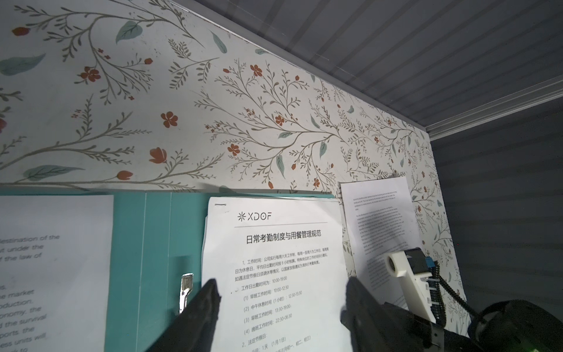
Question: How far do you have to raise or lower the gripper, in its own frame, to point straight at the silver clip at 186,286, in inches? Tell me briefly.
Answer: Move the gripper 3.3 inches down.

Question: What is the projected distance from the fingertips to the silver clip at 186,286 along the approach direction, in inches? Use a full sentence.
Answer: In the gripper's forward direction, the gap from the tips to the silver clip at 186,286 measures 2.5 inches.

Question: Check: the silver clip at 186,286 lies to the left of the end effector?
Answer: Yes

